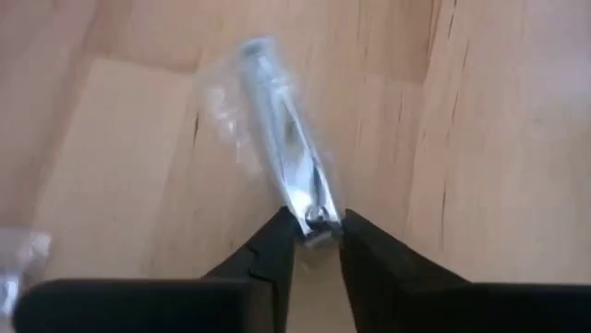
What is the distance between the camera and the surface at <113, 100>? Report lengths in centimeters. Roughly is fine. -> 11cm
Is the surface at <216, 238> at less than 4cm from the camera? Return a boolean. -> false
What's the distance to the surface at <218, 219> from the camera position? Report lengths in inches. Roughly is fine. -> 4in
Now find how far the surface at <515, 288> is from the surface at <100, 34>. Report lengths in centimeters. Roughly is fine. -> 14cm
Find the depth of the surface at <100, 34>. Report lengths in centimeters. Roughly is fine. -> 11cm
